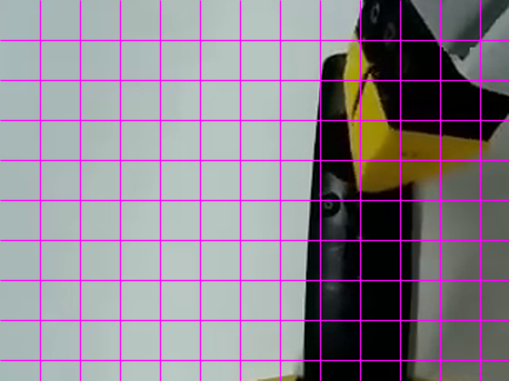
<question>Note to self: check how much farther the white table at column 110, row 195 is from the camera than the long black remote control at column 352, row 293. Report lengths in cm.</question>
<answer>approx. 5.1 centimetres</answer>
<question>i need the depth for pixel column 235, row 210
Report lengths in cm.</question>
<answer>approx. 14.7 centimetres</answer>
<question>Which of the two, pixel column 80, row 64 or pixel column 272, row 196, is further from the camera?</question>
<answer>pixel column 80, row 64</answer>
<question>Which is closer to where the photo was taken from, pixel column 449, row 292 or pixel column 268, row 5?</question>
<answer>pixel column 449, row 292</answer>
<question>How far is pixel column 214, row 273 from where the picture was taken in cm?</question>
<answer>approx. 14.3 centimetres</answer>
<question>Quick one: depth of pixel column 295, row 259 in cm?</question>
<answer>approx. 13.6 centimetres</answer>
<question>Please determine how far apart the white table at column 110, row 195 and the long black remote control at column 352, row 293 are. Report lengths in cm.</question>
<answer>approx. 12.5 centimetres</answer>
